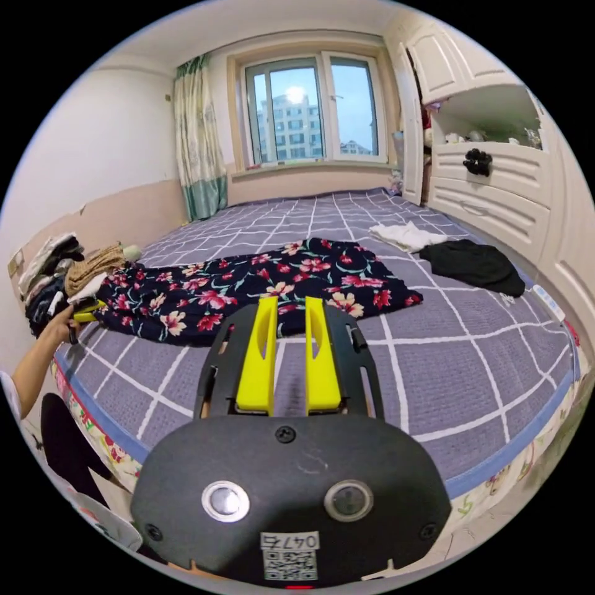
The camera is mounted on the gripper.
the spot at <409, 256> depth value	60.9 centimeters
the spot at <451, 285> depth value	44.4 centimeters
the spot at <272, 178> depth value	191.9 centimeters
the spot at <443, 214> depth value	100.4 centimeters
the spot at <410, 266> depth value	55.3 centimeters
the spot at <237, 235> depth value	102.9 centimeters
